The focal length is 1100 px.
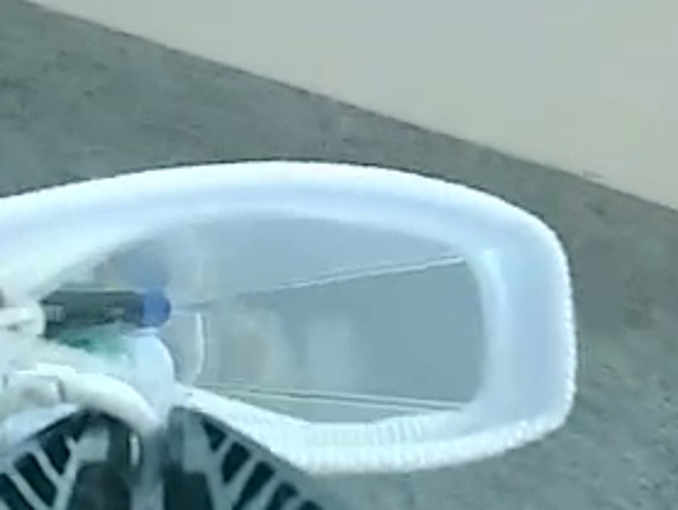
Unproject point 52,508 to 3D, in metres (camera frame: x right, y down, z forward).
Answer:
(-0.029, 0.026, 0.109)

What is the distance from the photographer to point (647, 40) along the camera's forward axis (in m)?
0.53

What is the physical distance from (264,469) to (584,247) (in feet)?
1.33

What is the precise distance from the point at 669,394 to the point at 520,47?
18.1 centimetres

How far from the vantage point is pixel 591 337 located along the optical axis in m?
0.45

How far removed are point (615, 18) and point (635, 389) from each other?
0.604 feet

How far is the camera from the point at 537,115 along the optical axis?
55.3 centimetres

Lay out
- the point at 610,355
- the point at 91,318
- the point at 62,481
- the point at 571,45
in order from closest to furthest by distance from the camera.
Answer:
the point at 62,481
the point at 91,318
the point at 610,355
the point at 571,45

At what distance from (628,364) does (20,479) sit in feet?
1.20

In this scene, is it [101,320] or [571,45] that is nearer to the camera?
[101,320]

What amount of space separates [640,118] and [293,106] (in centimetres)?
17.2

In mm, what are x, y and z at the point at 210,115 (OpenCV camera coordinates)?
(-57, -62, 486)

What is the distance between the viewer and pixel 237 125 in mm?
488

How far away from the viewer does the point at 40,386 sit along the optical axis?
135 millimetres

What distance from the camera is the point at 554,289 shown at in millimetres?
153

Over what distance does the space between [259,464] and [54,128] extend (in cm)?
35.2

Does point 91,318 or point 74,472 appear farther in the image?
point 91,318

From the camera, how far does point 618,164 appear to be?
57.1 centimetres

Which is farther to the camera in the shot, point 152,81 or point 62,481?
point 152,81

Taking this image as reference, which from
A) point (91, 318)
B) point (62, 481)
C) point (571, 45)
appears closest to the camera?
point (62, 481)

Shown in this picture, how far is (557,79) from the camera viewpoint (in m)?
0.54

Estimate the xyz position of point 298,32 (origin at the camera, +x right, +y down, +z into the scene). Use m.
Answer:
(-0.019, -0.106, 0.524)

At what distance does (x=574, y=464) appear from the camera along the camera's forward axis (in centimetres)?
39.0
